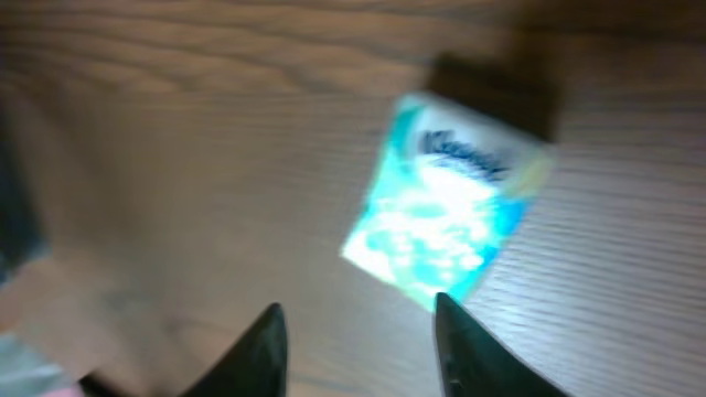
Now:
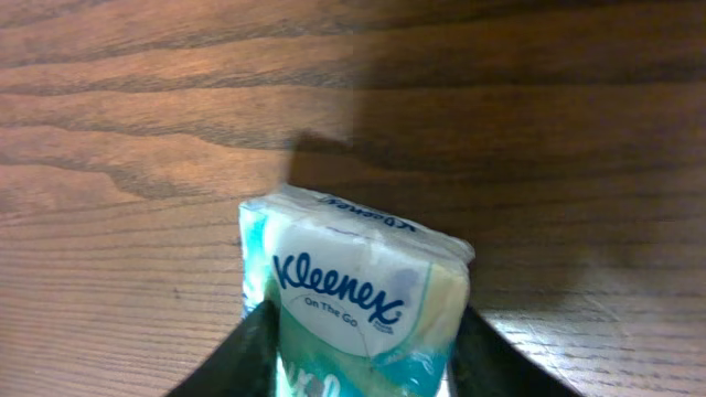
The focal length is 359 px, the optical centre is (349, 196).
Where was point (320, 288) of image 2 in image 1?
[456, 154]
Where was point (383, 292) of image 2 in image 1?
[499, 160]
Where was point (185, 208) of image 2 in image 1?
[339, 102]
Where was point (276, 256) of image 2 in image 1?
[428, 130]
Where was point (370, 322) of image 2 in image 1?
[485, 178]
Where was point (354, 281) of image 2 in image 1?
[482, 151]
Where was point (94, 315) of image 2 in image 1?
[247, 176]
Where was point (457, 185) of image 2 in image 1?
[552, 107]
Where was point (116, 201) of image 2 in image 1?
[284, 91]
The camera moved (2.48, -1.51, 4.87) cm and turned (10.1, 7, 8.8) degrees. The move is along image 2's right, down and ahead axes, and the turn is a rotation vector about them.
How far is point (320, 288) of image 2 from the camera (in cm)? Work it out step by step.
In image 1: (456, 154)
Lens distortion: small
With the camera's turn undone = (456, 154) rotated by (-10.1, -7, -8.8) degrees = (407, 206)
Disparity in x = 407 - 320 = 87 px
Pixels from centre = 407 - 349 = 58 px
Depth = (focal length × move right - pixels from centre × move ahead) / disparity = (359 × 2.48 - 58 × 4.87) / 87 = (890.32 - 282.46) / 87 = 607.86 / 87 = 7.0 cm
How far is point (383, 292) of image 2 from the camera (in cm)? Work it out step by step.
In image 1: (499, 160)
Lens distortion: small
With the camera's turn undone = (499, 160) rotated by (-10.1, -7, -8.8) degrees = (447, 205)
Disparity in y = 205 - 292 = -87 px
Pixels from centre = 205 - 196 = 9 px
Depth = (focal length × move down - pixels from centre × move ahead) / disparity = (359 × (-1.51) - 9 × 4.87) / (-87) = (-542.09 - 43.83) / (-87) = -585.92 / (-87) = 6.7 cm
